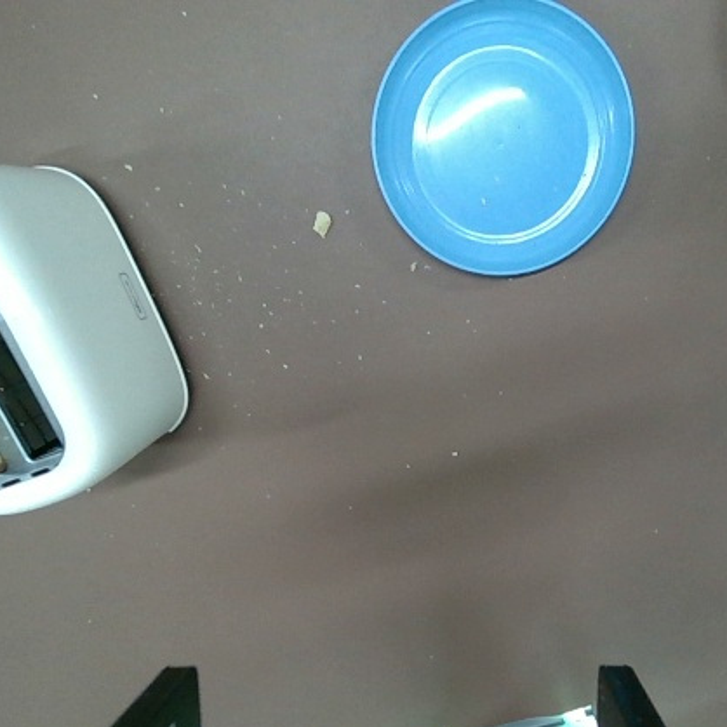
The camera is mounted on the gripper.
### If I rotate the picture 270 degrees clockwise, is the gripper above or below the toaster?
Above.

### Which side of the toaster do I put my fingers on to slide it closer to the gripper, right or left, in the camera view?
Left.

